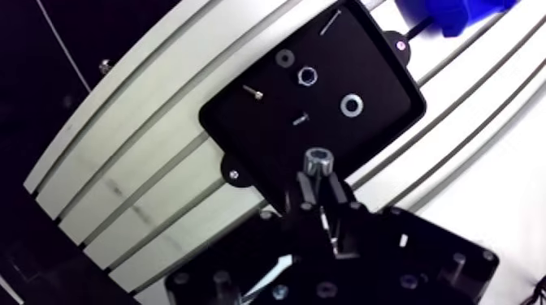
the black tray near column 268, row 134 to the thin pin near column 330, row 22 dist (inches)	5.1
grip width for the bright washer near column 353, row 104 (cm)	2.5
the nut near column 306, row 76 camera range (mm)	299
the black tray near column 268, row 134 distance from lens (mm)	319
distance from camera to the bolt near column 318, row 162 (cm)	16.4
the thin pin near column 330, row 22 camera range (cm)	28.2
